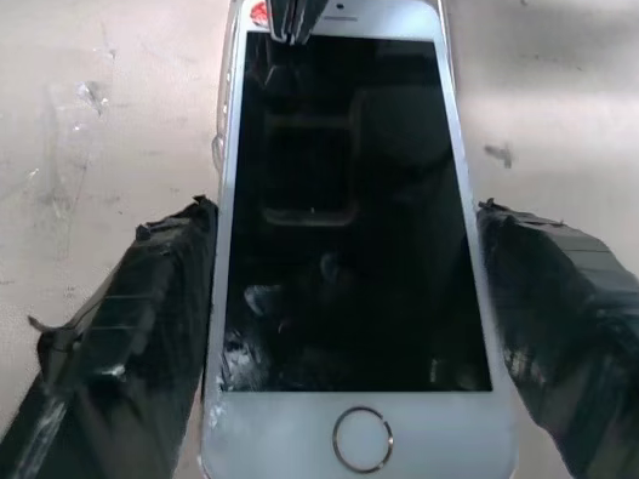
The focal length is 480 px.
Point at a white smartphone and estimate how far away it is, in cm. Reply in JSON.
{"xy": [355, 360], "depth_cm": 8.5}
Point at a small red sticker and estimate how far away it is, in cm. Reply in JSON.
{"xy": [258, 11], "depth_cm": 12.1}
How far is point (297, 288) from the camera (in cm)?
9.0
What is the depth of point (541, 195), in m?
0.118
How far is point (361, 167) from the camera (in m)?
0.103
